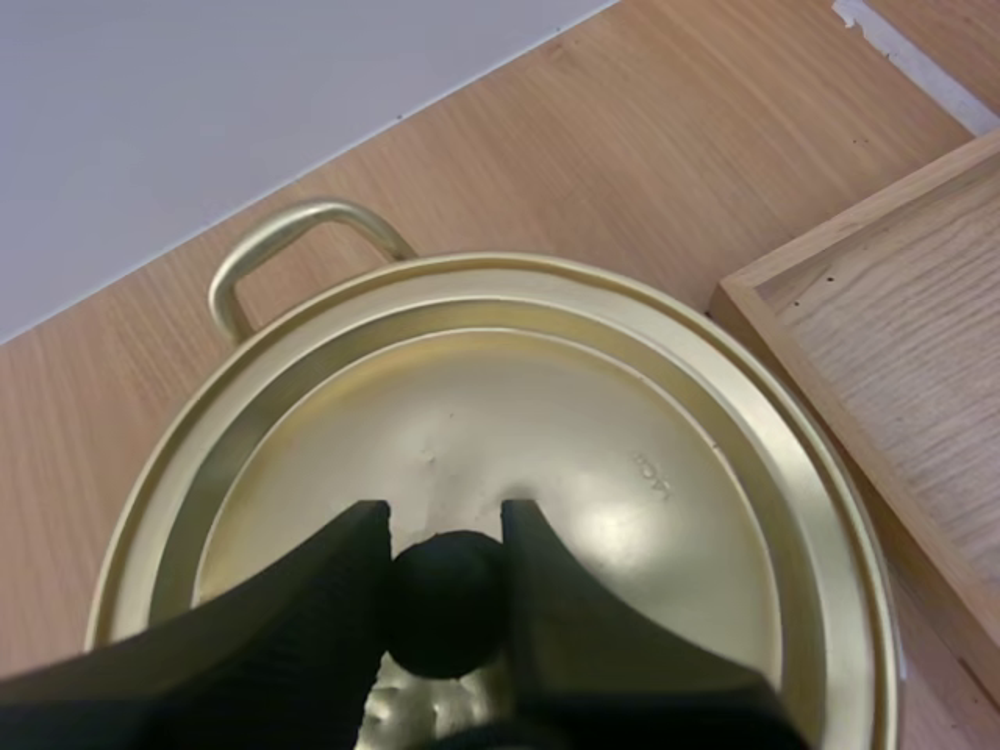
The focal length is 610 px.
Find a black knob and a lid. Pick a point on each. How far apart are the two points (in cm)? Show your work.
Black knob: at (449, 607), depth ≈ 10.9 cm
Lid: at (641, 453), depth ≈ 14.2 cm
Difference across the image ≈ 4.8 cm
Depth difference = 14.2 − 10.9 = 3.3 cm
Distance = √(difference across the image² + depth difference²) = √(4.8² + 3.3²) = 5.8 cm
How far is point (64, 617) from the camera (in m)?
0.223
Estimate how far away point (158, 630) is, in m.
0.070
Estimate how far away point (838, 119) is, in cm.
24.1
